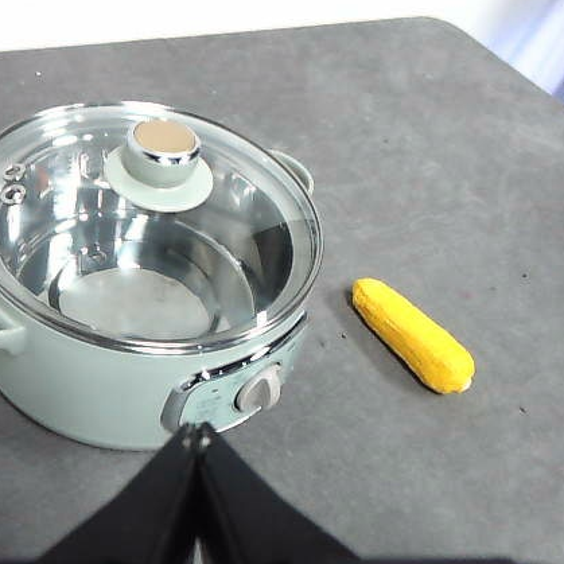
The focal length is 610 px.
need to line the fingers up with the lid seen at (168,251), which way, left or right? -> Left
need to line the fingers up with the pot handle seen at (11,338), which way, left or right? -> Left
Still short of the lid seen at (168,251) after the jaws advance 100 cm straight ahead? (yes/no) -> No
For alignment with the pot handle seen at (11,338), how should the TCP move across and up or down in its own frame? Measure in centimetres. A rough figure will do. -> 11 cm to the left, 6 cm down
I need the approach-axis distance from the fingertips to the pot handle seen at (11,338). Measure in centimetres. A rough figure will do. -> About 21 cm
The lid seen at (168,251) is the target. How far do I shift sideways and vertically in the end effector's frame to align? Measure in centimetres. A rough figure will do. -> 2 cm to the left, 6 cm down
